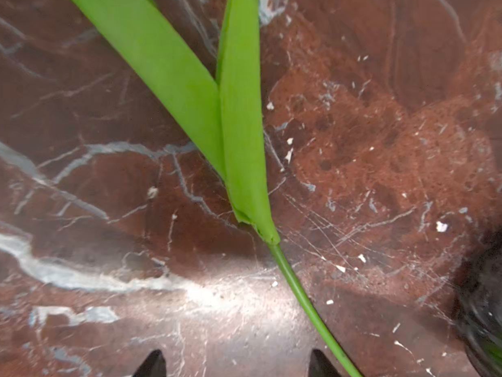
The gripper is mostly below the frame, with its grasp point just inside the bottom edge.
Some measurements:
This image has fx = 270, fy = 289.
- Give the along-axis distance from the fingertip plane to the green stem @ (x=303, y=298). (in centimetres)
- 3.9 centimetres.
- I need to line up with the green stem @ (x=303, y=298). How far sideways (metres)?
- 0.034 metres right.
